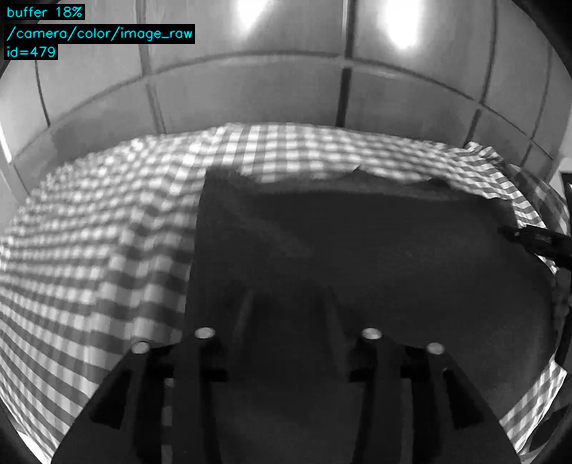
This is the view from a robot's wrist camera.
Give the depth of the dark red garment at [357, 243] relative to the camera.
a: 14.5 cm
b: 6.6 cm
a
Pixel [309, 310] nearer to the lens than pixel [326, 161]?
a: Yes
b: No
a
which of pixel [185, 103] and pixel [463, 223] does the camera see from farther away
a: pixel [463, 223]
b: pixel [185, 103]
b
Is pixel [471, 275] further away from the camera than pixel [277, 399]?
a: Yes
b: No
a
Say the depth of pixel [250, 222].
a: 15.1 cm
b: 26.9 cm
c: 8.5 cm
a
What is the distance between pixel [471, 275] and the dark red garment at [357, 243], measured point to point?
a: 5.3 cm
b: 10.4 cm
b
